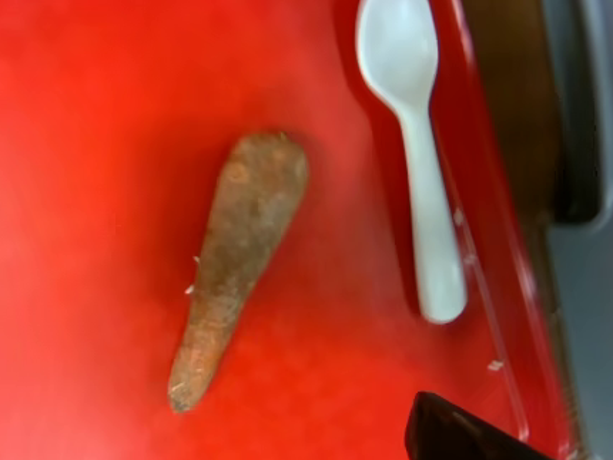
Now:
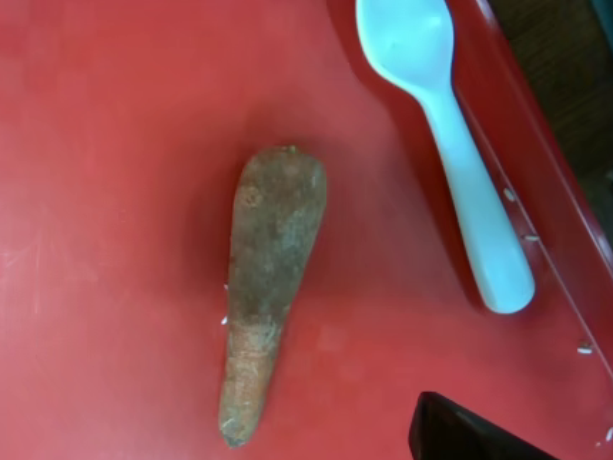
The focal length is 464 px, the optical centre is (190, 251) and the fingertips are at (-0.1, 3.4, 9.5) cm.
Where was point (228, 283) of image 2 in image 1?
[200, 255]
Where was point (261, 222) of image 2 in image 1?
[244, 199]
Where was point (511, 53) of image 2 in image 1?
[481, 91]
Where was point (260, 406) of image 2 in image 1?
[210, 376]
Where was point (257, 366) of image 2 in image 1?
[215, 336]
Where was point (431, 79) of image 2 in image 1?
[412, 97]
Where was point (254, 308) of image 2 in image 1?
[222, 279]
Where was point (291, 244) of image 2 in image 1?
[268, 224]
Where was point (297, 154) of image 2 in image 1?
[285, 141]
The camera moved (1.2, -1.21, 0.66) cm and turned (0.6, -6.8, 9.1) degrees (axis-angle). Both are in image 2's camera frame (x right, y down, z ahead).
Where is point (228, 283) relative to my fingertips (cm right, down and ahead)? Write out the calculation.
In image 1: (200, 255)
Lens distortion: small
Without the rotation = (200, 255) rotated by (-0.6, 6.8, -9.1) degrees = (256, 254)
Shift in y = 254 - 283 = -29 px
Pixels from centre = 254 - 251 = 3 px
Depth = (focal length × move down - pixels from centre × move ahead) / shift = (464 × (-1.21) - 3 × 0.66) / (-29) = (-561.44 - 1.98) / (-29) = -563.42 / (-29) = 19.4 cm
Right of the camera = (x - centre x) × depth / focal length = (228 - 190) × 19.4 / 464 = 1.6 cm
Down from the camera = (y - centre y) × depth / focal length = (283 - 251) × 19.4 / 464 = 1.3 cm
Offset = (right, down, depth) - fingertips = (1.6, 1.3, 19.4) - (-0.1, 3.4, 9.5) = (1.7, -2.1, 9.9) cm
Between the fingers? no
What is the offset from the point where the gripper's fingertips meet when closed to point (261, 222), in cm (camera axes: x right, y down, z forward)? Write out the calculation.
In image 1: (244, 199)
Lens distortion: small
Without the rotation = (244, 199) rotated by (-0.6, 6.8, -9.1) degrees = (292, 190)
Shift in y = 190 - 222 = -32 px
Pixels from centre = 190 - 251 = -61 px
Depth = (focal length × move down - pixels from centre × move ahead) / shift = (464 × (-1.21) - (-61) × 0.66) / (-32) = (-561.44 - (-40.26)) / (-32) = -521.18 / (-32) = 16.3 cm
Right of the camera = (x - centre x) × depth / focal length = (261 - 190) × 16.3 / 464 = 2.5 cm
Down from the camera = (y - centre y) × depth / focal length = (222 - 251) × 16.3 / 464 = -1.0 cm
Offset = (right, down, depth) - fingertips = (2.5, -1.0, 16.3) - (-0.1, 3.4, 9.5) = (2.6, -4.4, 6.8) cm
Between the fingers? no
